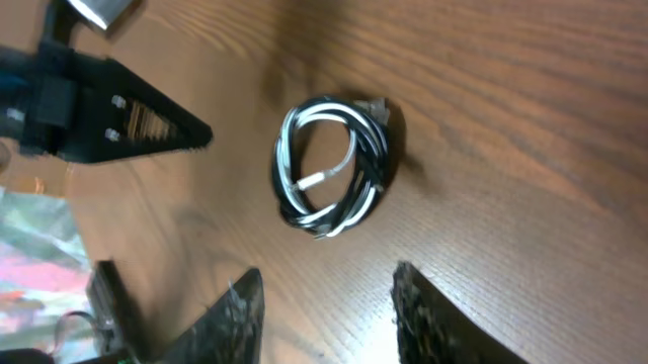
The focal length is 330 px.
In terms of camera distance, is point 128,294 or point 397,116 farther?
point 128,294

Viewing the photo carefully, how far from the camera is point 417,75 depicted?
0.784 ft

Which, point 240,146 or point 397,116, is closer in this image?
point 397,116

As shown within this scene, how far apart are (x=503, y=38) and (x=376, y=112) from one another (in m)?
0.094

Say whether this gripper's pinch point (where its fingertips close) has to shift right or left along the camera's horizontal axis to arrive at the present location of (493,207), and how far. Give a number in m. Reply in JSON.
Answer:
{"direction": "right", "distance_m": 0.104}

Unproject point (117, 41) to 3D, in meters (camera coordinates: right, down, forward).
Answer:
(-0.415, -0.284, 0.665)

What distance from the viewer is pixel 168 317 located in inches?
16.26

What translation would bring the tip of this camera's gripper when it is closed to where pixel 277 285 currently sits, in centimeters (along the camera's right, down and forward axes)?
(-3.9, 6.2, 20.6)

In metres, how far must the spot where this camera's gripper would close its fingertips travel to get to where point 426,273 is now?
0.143

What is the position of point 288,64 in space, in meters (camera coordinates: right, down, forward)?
(-0.033, -0.117, 0.330)

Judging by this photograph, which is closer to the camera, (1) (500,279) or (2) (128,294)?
(1) (500,279)

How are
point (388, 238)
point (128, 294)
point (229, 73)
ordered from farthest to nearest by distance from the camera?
point (128, 294) > point (229, 73) > point (388, 238)

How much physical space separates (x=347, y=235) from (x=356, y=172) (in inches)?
2.11

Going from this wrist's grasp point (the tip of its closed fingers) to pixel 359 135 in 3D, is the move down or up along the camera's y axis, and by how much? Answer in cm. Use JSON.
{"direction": "up", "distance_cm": 6.6}

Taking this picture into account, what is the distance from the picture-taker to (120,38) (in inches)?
25.76

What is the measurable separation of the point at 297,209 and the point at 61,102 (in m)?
0.173

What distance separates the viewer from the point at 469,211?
0.205 metres

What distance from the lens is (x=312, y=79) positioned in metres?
0.306

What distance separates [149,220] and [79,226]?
32.2cm

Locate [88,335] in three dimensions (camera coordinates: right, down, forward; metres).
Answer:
(-0.318, 0.212, 0.445)

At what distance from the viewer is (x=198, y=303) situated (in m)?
0.376

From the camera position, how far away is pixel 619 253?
0.160 meters

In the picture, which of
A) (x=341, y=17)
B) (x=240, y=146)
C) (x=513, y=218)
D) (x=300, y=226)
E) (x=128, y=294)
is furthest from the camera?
(x=128, y=294)

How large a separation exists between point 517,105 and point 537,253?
87 mm

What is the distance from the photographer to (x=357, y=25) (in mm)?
280

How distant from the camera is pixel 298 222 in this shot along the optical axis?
10.72 inches

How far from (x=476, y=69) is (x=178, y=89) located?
40.4cm
